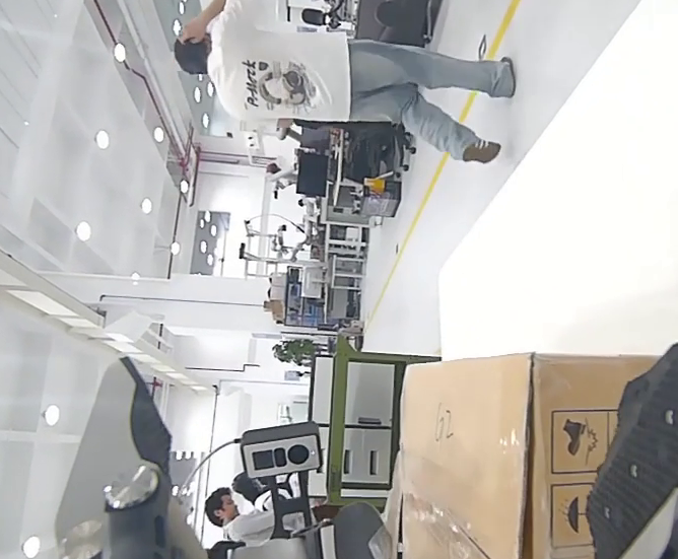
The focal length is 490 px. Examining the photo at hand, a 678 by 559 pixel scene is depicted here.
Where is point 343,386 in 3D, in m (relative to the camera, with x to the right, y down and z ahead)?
(0.014, 0.468, 2.089)

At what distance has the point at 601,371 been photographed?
0.788ft

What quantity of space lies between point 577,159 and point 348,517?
1.399ft

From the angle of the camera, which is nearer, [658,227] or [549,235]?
[658,227]

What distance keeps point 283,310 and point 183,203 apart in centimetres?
221.2

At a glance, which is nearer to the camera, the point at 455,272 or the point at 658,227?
the point at 658,227

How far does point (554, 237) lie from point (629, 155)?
148mm

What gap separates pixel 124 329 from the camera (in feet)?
20.762

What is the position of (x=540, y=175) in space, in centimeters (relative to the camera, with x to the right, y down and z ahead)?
(24.8, -13.0, 59.1)

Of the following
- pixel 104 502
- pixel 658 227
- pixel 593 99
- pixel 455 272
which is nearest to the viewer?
pixel 104 502

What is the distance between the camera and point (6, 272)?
4.664m

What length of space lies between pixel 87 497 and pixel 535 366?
214 mm

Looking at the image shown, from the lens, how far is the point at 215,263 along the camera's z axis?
6.940m

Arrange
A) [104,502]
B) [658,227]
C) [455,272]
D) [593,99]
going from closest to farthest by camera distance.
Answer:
[104,502], [658,227], [593,99], [455,272]

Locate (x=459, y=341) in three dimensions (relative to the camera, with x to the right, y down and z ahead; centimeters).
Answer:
(22.2, 11.7, 88.3)

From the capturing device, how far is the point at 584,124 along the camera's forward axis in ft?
1.620

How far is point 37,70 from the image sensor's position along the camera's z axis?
532.9cm

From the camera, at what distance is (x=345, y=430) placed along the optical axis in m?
2.152

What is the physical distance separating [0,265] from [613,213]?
17.399ft

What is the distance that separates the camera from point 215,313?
642.8 cm

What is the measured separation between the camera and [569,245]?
50.4cm

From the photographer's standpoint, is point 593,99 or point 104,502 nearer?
point 104,502

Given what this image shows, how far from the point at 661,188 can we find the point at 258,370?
673.0 centimetres
